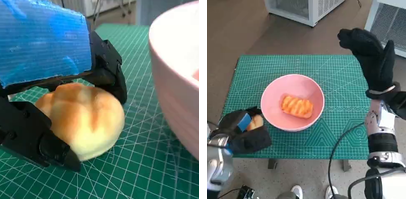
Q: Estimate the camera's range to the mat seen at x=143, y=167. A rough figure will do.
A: about 14 centimeters
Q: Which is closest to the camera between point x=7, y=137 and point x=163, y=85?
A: point x=7, y=137
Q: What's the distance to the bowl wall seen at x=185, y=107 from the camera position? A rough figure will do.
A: about 8 centimeters
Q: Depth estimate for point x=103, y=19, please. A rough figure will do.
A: about 265 centimeters
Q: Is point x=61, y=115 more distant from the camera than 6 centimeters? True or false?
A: true
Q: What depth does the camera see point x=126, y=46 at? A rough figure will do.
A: about 32 centimeters
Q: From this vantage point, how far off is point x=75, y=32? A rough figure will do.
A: about 7 centimeters
